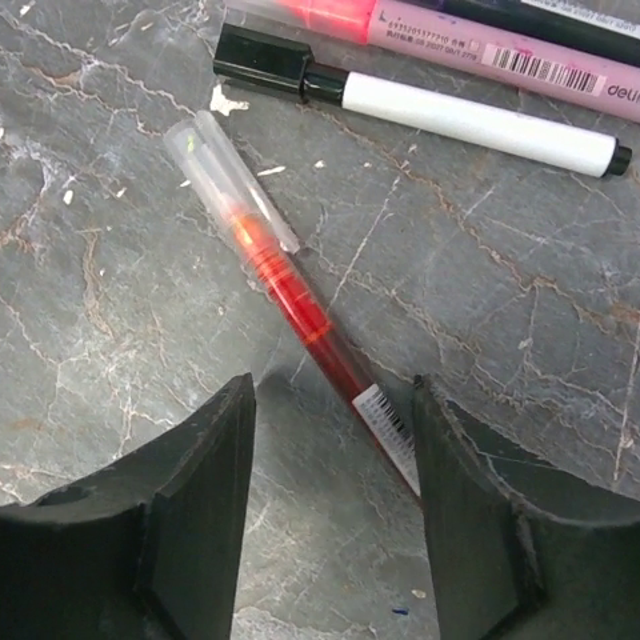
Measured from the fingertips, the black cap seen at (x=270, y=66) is 8.1 cm away.
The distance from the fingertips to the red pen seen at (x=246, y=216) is 5.0 cm.
